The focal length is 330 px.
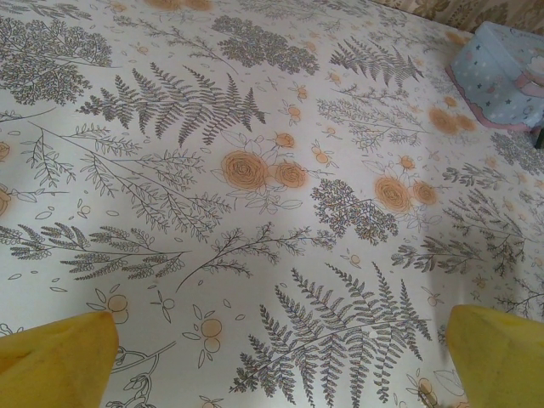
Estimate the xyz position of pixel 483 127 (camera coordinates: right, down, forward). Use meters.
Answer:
(0.286, -0.106, 0.450)

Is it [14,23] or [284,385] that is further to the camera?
[14,23]

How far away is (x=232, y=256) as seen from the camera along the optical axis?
23.5cm

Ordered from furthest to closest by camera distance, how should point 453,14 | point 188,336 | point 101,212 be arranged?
1. point 453,14
2. point 101,212
3. point 188,336

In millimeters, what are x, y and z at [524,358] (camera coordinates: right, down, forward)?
(50, 31, 66)

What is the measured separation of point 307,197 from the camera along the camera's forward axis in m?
0.28

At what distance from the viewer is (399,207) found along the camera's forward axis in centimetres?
31.5

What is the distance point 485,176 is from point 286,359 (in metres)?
0.33

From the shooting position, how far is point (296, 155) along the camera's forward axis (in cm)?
30.6

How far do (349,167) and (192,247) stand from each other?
173 millimetres

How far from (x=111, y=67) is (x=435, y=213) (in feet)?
1.09

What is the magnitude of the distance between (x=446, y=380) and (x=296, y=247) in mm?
145

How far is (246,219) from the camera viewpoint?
10.01 inches

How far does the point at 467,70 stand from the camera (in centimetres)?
46.8

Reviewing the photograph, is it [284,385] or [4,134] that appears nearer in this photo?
[284,385]

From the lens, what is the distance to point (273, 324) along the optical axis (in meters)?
0.22

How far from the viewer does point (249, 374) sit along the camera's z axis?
199 mm

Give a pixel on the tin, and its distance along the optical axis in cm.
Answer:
[501,72], 42.2 cm
